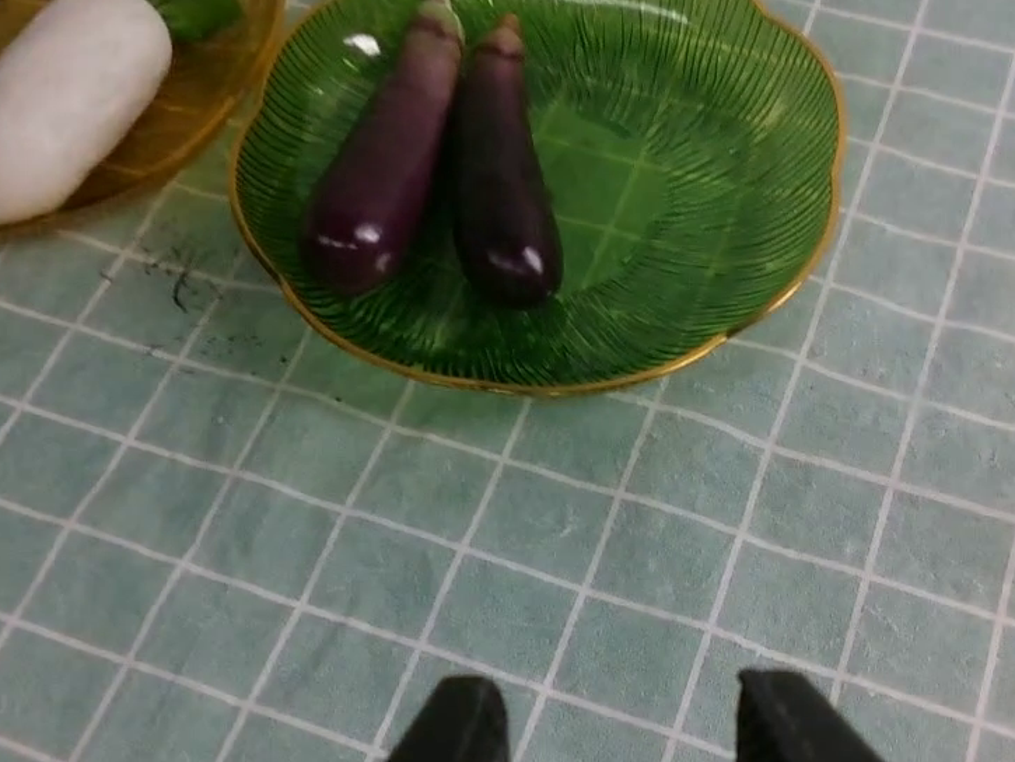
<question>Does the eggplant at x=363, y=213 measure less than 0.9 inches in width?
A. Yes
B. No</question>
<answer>B</answer>
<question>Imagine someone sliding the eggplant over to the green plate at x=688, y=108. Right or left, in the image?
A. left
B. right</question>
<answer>B</answer>
